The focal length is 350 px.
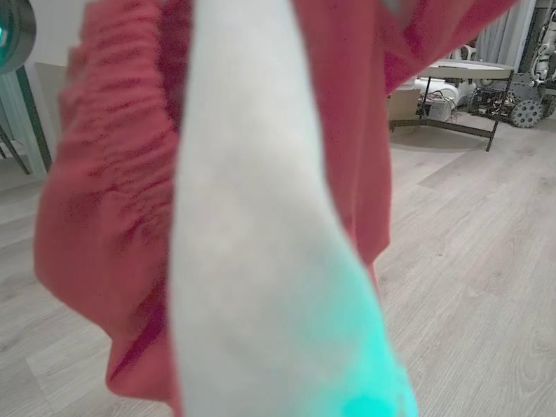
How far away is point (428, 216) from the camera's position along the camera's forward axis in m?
1.348

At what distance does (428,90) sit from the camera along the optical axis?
108.97 inches

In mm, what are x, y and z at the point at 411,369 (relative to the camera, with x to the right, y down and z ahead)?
(277, 334, 732)

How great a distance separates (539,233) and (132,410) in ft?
4.538

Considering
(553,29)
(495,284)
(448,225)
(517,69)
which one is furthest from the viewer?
(517,69)

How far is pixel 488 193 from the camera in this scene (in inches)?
61.01

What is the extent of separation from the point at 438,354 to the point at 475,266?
40.8cm

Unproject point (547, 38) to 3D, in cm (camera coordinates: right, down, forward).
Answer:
(202.1, -128.0, 260.4)

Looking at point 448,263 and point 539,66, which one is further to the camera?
point 539,66

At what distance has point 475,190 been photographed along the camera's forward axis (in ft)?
5.164

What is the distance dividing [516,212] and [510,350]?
80.9cm

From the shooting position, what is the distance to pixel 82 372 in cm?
70.5

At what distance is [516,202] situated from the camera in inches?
58.65

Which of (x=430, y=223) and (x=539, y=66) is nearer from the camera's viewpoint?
(x=430, y=223)

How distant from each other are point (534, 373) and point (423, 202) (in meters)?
0.823

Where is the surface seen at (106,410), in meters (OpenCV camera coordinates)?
(-0.315, 0.372, 0.635)

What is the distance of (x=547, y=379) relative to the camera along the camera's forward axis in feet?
2.356

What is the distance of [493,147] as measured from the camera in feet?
7.227

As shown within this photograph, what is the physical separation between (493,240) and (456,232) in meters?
0.117

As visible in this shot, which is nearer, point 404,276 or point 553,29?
point 404,276

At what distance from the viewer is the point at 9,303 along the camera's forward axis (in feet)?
2.889

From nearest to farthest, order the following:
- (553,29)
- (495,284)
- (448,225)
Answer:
1. (495,284)
2. (448,225)
3. (553,29)

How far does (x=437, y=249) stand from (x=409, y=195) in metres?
0.416
